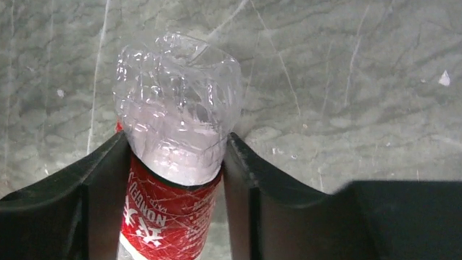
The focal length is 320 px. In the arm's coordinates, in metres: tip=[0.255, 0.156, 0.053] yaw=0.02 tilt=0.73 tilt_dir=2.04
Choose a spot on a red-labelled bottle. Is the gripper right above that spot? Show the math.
Red-labelled bottle: pixel (178, 100)
Where the gripper would land: (178, 138)
Error right in the image ~ -0.003 m
Error up in the image ~ 0.017 m
Image right, in the arm's axes = (cos(yaw), sin(yaw)) = (cos(0.02), sin(0.02)) = (1.000, 0.020)
Image up, in the arm's axes = (-sin(yaw), cos(yaw)) = (-0.020, 1.000)
Move = error right * image right + error up * image up = -0.003 * (1.000, 0.020) + 0.017 * (-0.020, 1.000) = (-0.003, 0.017) m
Goal = tip + move = (0.255, 0.156) + (-0.003, 0.017) = (0.252, 0.173) m
Distance to move = sqrt((-0.003)**2 + 0.017**2) = 0.017 m
Lined up (within 0.02 m)? 0.017 < 0.02, so yes
